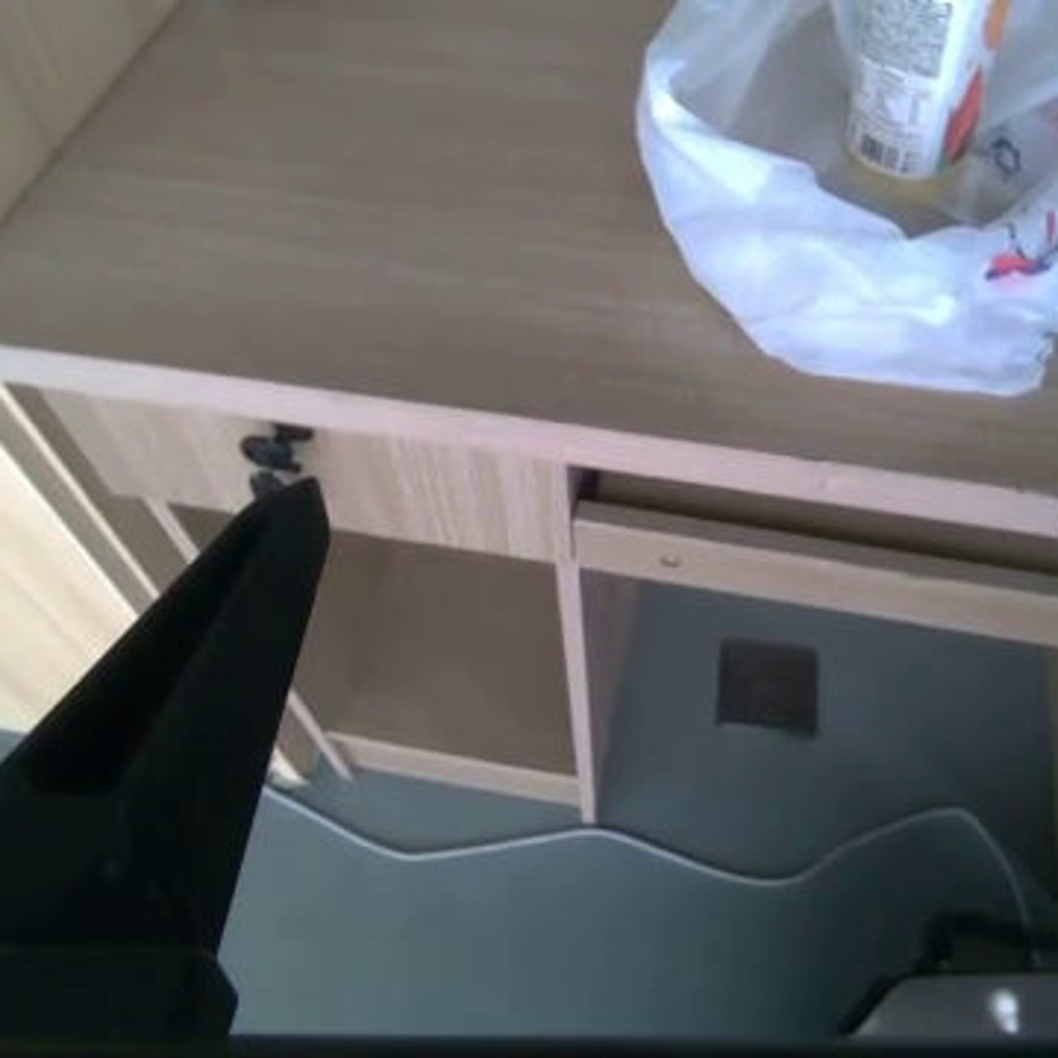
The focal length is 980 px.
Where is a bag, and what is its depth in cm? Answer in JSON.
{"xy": [874, 304], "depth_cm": 41.2}
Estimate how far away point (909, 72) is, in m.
0.473
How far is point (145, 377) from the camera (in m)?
0.464
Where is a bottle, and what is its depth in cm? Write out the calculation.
Pixel: (912, 119)
Edge pixels: (852, 87), (981, 103)
Apparent span = √((981 - 852)² + (103 - 87)²) = 130 px
Real span ≈ 6.4 cm
Depth = focal length · real span / apparent span = 980 · 6.4 / 130 = 48.2 cm
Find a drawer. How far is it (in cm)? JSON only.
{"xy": [430, 495], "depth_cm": 53.8}
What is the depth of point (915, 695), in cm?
115.3
